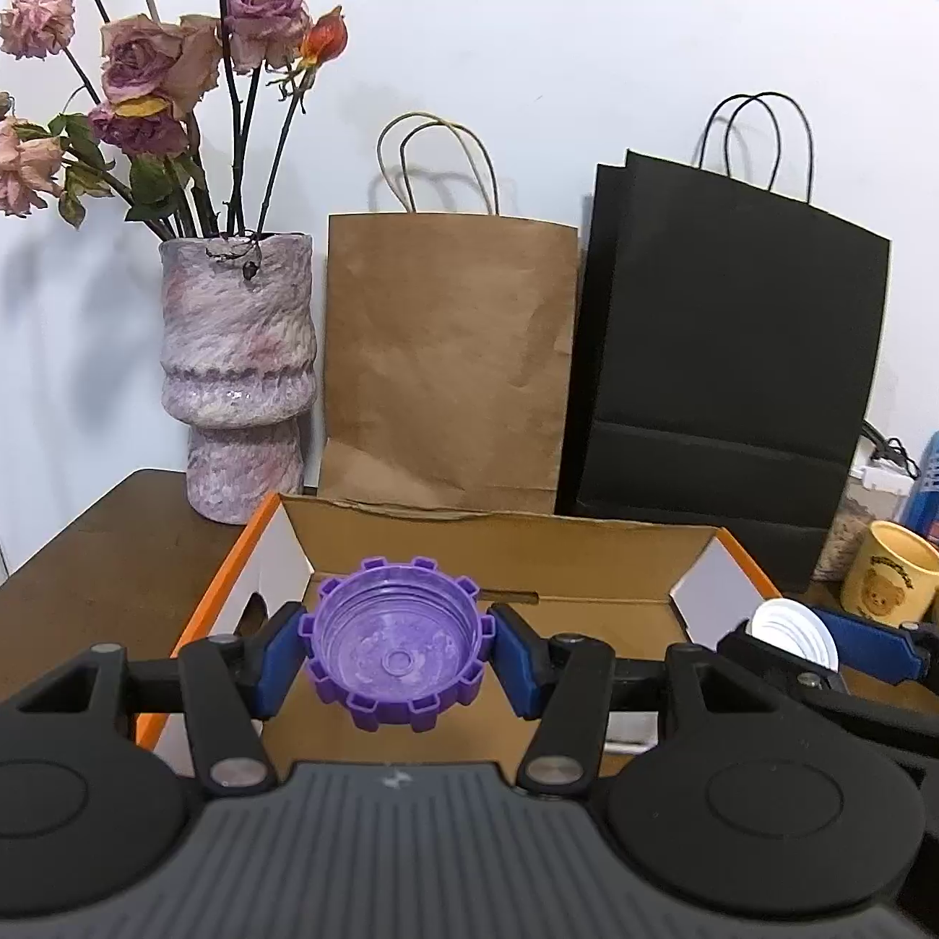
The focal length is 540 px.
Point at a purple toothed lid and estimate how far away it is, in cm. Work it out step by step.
Position in the image: (394, 642)
Edges: (305, 644), (490, 644)
Size in the image = 490 - 305 = 185 px
Real size ≈ 4.9 cm
Depth = focal length * real size / size in the image = 540 * 4.9 / 185 = 14.3 cm
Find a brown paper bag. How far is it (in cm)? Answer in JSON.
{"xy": [444, 368], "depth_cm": 43.2}
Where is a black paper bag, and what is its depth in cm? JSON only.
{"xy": [720, 347], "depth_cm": 34.5}
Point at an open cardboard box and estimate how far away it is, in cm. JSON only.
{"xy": [503, 556], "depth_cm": 38.2}
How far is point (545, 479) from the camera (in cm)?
44.7
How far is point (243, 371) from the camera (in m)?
0.396
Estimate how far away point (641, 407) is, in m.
0.373
